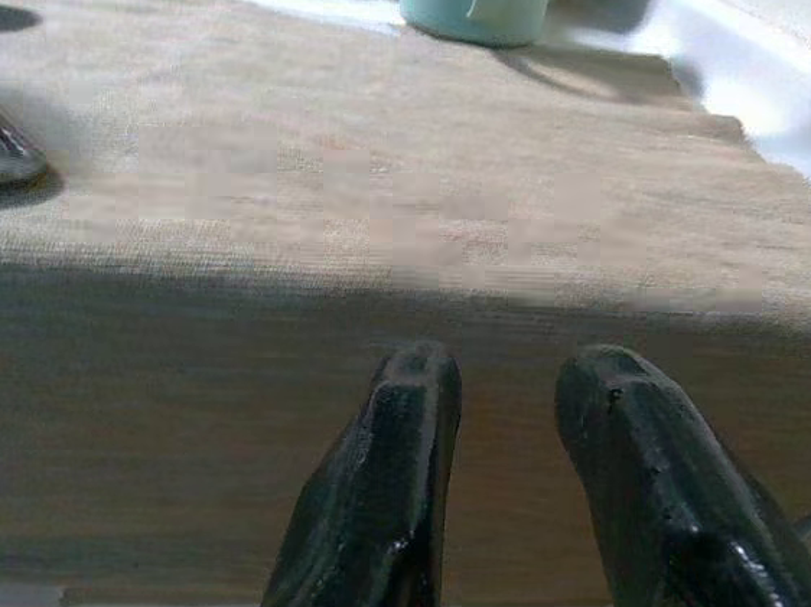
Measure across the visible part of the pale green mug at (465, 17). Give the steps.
Physical size ≈ 7.5 cm
Opposite edges: (404, 17), (543, 17)
Apparent size = 543 − 404 = 139 px
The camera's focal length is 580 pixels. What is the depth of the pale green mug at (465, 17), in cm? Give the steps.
Distance from the camera = focal length × physical size ÷ apparent size = 580 × 7.5 ÷ 139 = 31.3 cm
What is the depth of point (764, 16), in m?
0.288
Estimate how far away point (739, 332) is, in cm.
14.5
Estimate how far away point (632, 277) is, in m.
0.147
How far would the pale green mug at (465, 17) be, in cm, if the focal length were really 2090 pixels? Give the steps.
Distance from the camera = focal length × physical size ÷ apparent size = 2090 × 7.5 ÷ 139 = 112.8 cm
